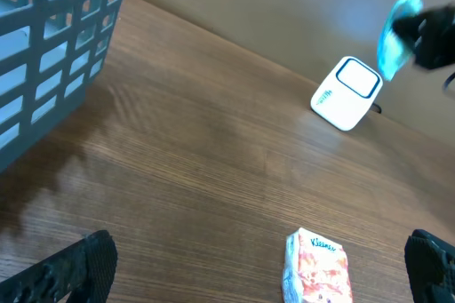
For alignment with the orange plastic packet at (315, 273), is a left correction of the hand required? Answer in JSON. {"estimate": false}
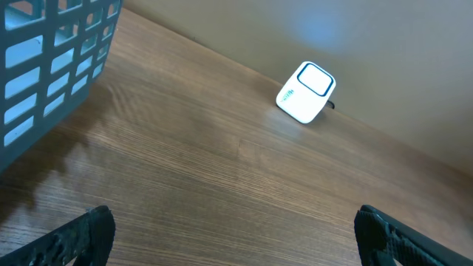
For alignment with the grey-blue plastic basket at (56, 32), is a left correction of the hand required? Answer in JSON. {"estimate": true}
